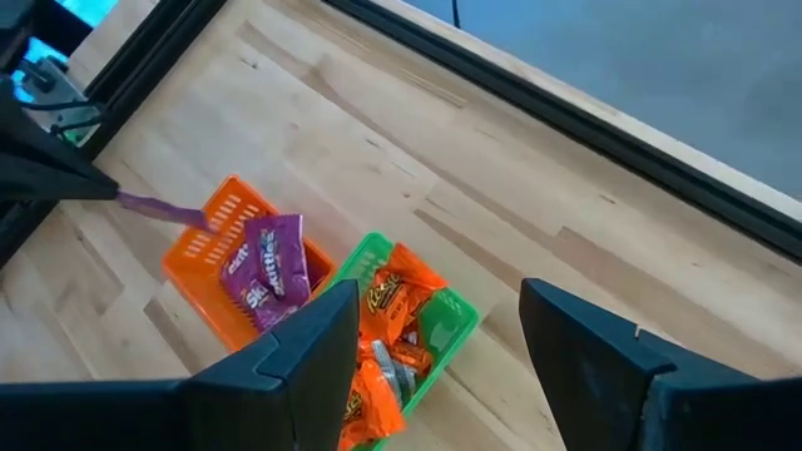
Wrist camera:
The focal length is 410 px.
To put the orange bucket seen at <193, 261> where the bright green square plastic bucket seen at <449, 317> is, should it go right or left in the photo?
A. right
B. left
A. right
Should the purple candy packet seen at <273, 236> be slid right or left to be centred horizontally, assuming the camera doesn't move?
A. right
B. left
A. right
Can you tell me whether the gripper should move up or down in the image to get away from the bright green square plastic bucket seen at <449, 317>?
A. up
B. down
A. up
